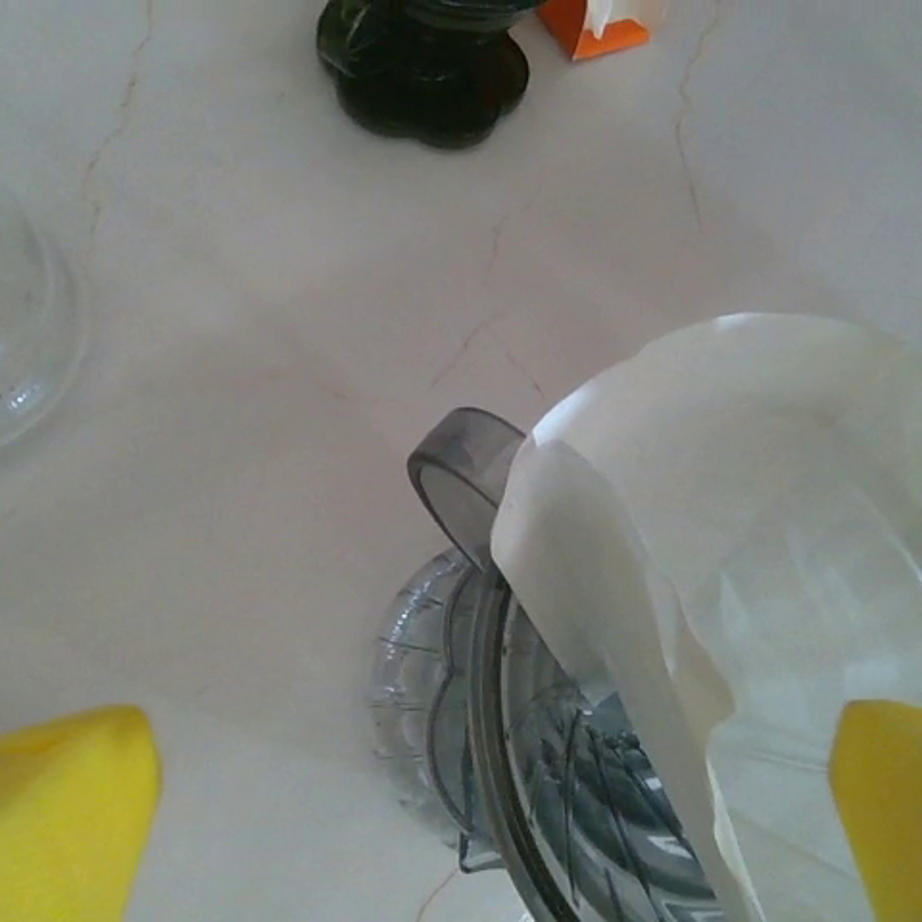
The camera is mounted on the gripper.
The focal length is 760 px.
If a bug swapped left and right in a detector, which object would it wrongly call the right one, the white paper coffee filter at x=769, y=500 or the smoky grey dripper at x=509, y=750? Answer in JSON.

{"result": "the smoky grey dripper"}

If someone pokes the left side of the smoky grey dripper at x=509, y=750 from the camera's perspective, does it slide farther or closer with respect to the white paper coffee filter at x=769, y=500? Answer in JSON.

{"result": "closer"}

